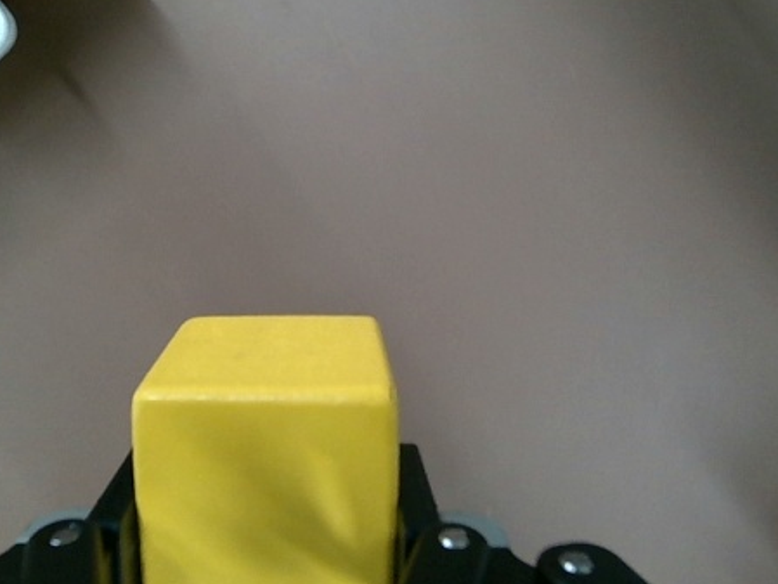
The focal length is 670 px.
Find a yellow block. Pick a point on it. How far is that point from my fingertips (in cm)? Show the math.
Where the fingertips would meet: at (280, 480), depth ~ 16.4 cm
Yellow block: at (264, 416), depth ~ 12.3 cm
Forward = object depth - fingertip depth = 12.3 - 16.4 = -4.1 cm
Right of the fingertips ~ 0.0 cm
Down from the fingertips ~ -2.7 cm
Straight-line distance = sqrt(forward**2 + right**2 + down**2) = sqrt((-4.1)**2 + 0.0**2 + (-2.7)**2) = 4.9 cm
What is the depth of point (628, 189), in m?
0.53
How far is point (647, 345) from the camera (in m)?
0.54
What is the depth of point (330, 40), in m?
0.54
